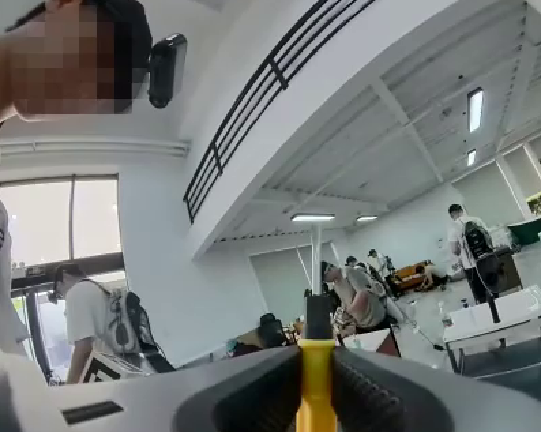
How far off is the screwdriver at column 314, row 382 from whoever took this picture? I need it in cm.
8.2 centimetres, roughly.
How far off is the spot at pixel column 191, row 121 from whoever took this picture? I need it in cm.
355.6 centimetres, roughly.
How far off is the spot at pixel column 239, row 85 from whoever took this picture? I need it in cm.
264.5 centimetres, roughly.
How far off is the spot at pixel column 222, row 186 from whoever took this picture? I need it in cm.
272.2 centimetres, roughly.
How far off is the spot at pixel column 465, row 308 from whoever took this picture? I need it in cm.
76.9 centimetres, roughly.
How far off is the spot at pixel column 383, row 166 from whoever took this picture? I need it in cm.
322.2 centimetres, roughly.
